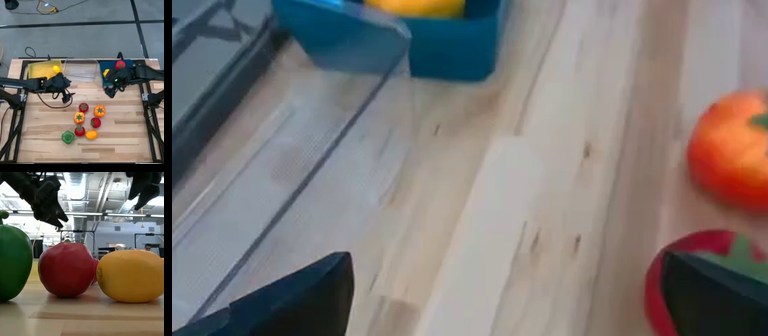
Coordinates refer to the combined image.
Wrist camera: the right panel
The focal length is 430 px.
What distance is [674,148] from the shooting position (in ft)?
1.057

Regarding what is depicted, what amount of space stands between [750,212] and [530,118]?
16.7 centimetres

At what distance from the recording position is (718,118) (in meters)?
0.273

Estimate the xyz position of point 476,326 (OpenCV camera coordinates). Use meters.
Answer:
(0.004, 0.097, 0.258)

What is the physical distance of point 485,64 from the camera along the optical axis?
1.175 feet

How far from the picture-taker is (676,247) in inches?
8.91

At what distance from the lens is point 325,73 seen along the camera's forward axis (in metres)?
0.396

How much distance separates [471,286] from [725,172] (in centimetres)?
17.2

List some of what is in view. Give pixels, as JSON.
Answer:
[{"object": "clear bin", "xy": [310, 134]}]

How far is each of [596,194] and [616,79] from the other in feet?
0.377

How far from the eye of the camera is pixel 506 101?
361 mm

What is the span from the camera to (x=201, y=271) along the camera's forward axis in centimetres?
29.3

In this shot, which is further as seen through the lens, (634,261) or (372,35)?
(372,35)

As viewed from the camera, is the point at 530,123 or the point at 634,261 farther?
the point at 530,123

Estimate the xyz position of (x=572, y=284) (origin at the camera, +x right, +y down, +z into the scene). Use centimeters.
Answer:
(6.4, 7.3, 26.9)

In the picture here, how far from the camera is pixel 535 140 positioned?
13.23 inches

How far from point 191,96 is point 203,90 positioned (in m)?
0.011
